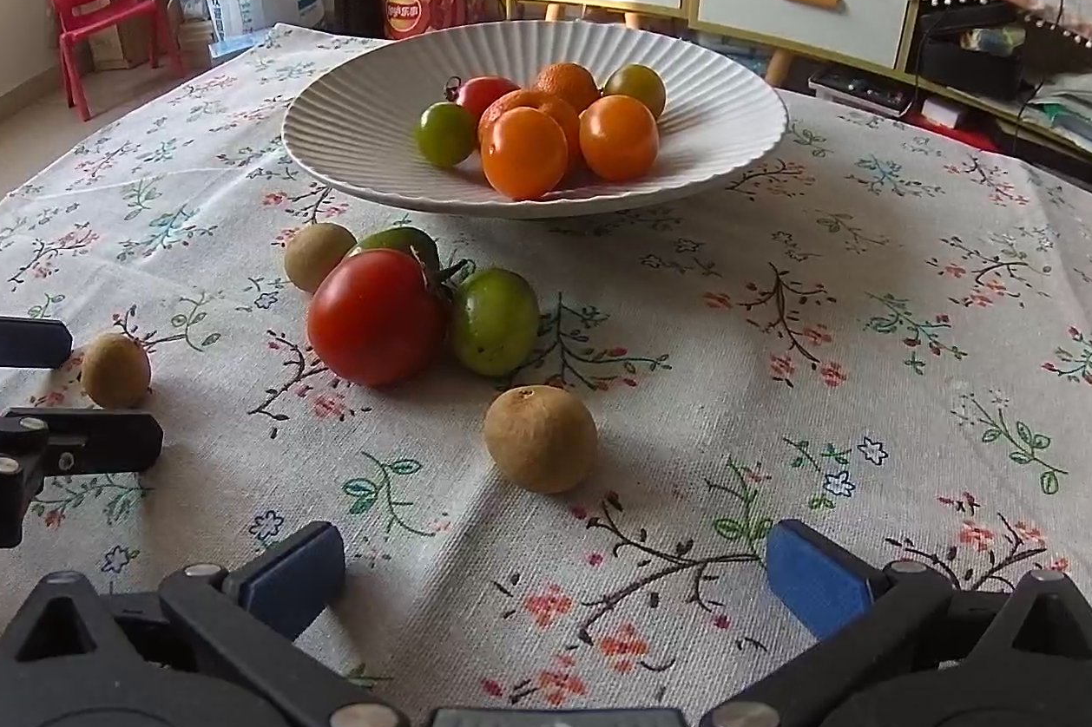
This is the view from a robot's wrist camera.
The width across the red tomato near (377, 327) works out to 3.7 cm.
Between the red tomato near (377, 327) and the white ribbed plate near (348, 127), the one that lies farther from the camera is the white ribbed plate.
